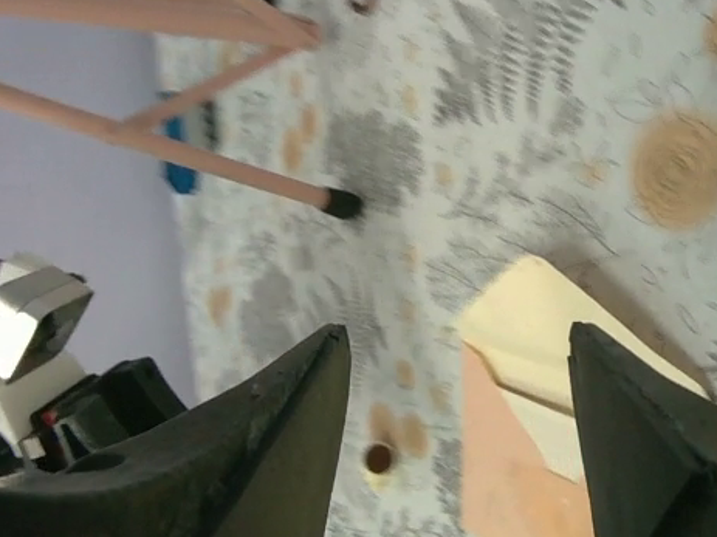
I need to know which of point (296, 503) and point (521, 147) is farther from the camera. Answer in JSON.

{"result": "point (521, 147)"}

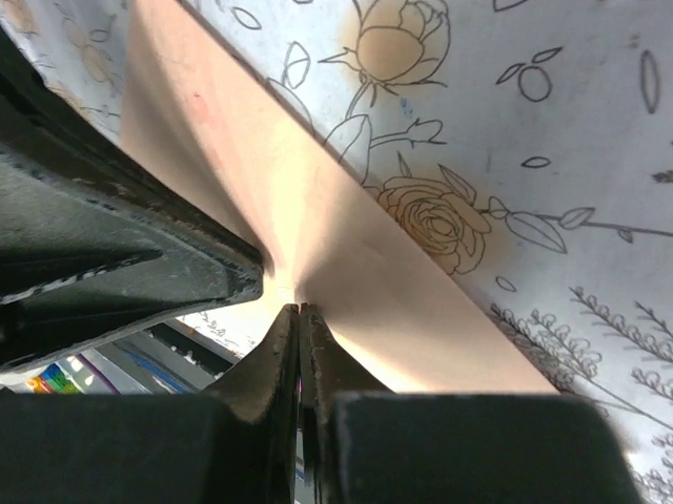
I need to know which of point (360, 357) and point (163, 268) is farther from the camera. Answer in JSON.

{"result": "point (360, 357)"}

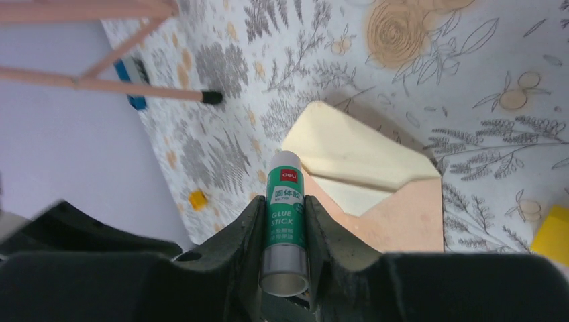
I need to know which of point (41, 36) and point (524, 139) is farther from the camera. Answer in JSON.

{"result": "point (41, 36)"}

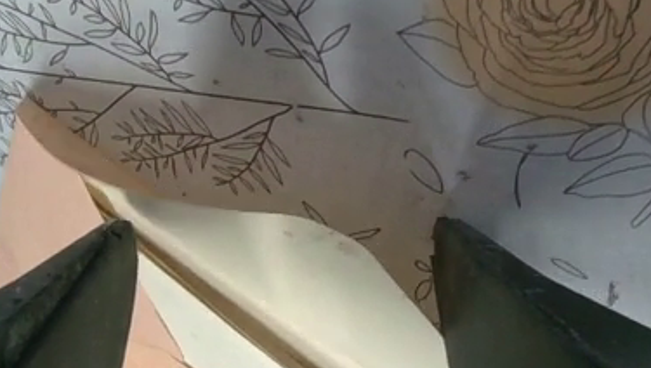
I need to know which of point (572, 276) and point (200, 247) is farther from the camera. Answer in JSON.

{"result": "point (200, 247)"}

